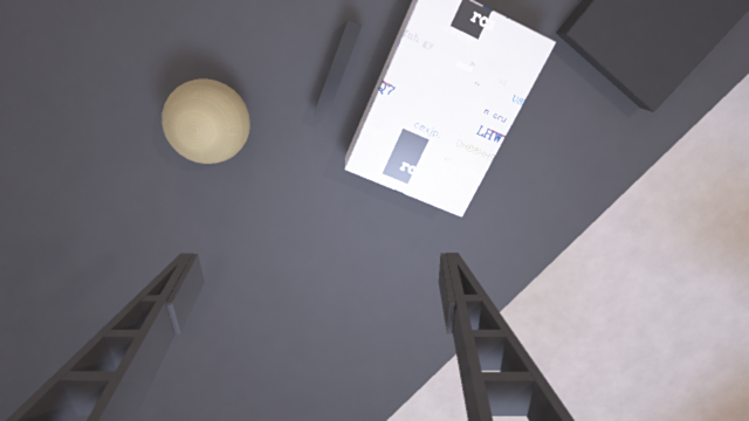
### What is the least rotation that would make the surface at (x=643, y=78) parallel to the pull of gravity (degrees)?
~90 deg

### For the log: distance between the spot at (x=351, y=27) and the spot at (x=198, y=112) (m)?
~0.133 m

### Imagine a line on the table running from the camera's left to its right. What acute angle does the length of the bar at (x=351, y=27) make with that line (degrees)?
~68 deg

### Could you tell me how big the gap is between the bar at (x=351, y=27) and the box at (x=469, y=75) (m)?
~0.028 m

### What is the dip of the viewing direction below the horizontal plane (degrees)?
~68 deg

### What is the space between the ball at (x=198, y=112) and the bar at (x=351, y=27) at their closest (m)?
~0.051 m

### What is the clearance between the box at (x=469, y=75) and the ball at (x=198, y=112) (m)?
~0.083 m

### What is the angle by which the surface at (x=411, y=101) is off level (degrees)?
~0 deg

